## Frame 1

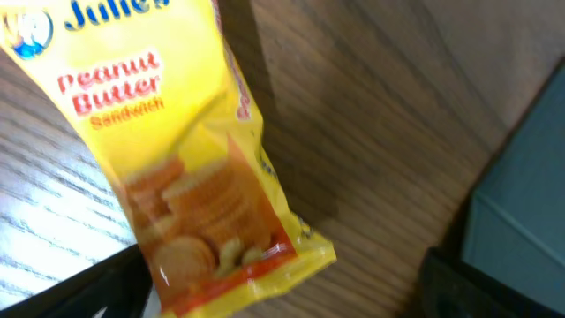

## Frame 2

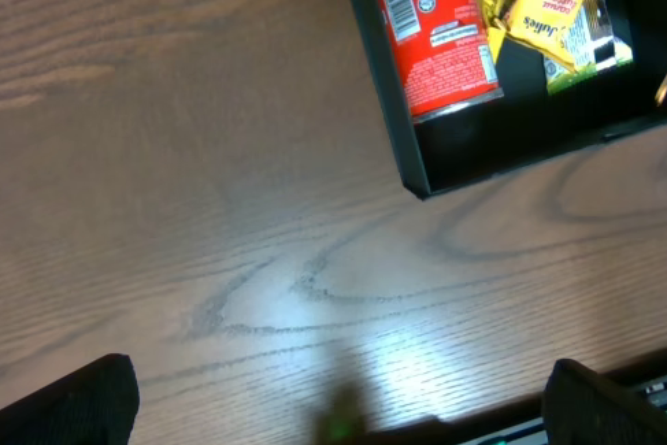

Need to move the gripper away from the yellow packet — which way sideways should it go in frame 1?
Right
